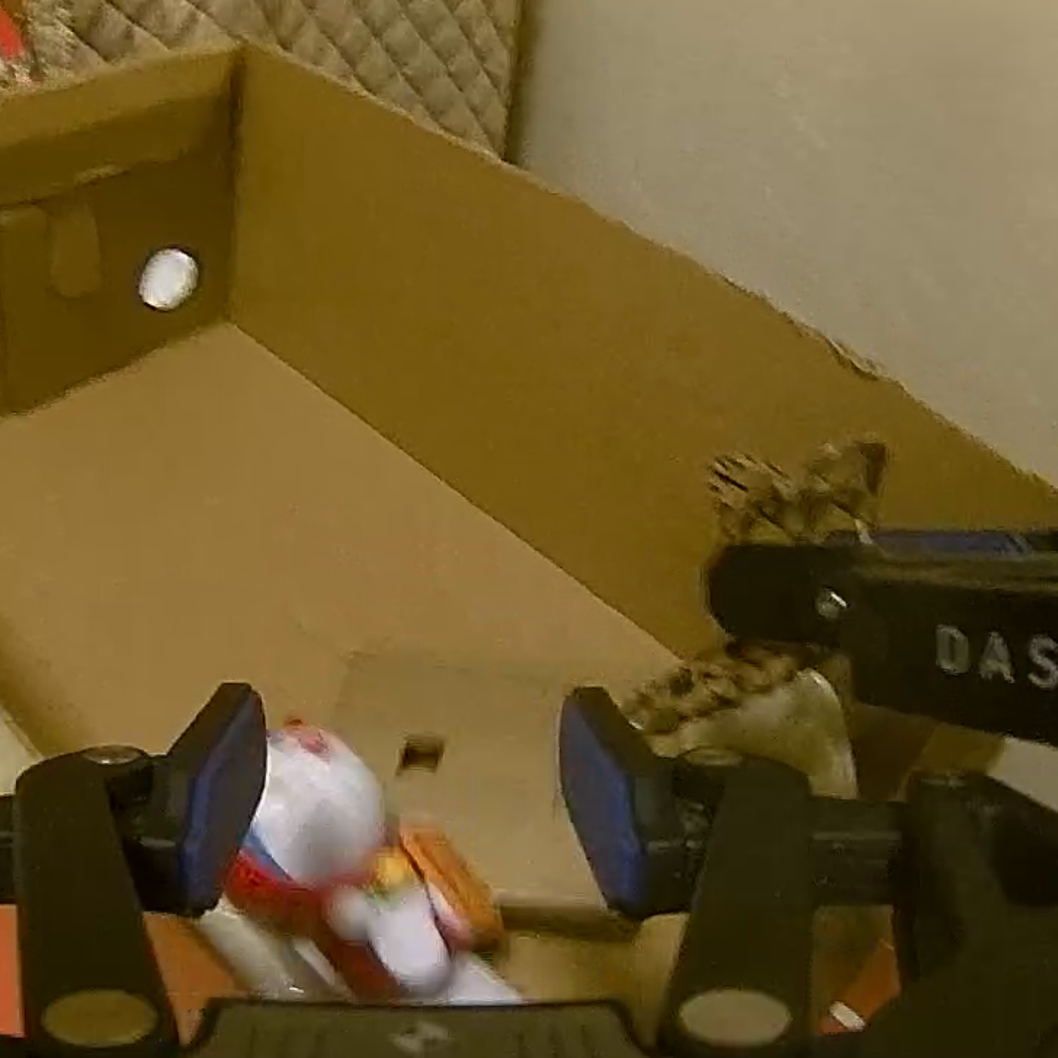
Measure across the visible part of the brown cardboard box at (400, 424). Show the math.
Physical span ≈ 19.6 cm
Endpoints: (344, 88), (440, 664)
Span in the image = √((440 - 344)² + (664 - 88)²) = 584 px
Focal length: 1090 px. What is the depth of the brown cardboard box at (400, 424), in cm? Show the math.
Distance from the camera = focal length × physical span / span in the image = 1090 × 19.6 / 584 = 36.6 cm
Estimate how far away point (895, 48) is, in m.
0.66
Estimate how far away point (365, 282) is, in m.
0.39
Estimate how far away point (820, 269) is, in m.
0.77
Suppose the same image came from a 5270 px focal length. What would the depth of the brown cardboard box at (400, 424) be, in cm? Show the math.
Distance from the camera = focal length × physical span / span in the image = 5270 × 19.6 / 584 = 176.9 cm
